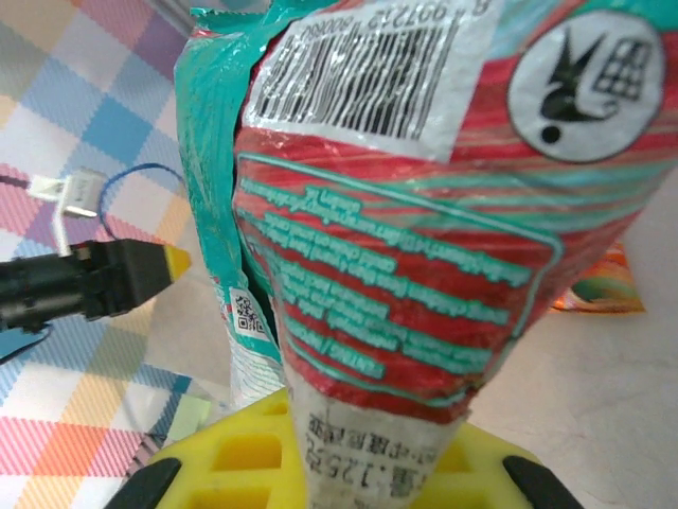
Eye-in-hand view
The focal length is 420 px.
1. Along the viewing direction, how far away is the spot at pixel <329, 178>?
2.3 in or so.
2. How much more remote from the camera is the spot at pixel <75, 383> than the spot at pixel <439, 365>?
25.5 in.
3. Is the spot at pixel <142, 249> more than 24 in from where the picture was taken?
Nope.
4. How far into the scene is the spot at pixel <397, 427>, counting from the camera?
Its depth is about 2.2 in.
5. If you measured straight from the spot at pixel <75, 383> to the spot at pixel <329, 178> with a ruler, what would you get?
I'd say 31.9 in.
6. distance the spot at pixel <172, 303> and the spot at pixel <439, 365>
About 16.3 in.
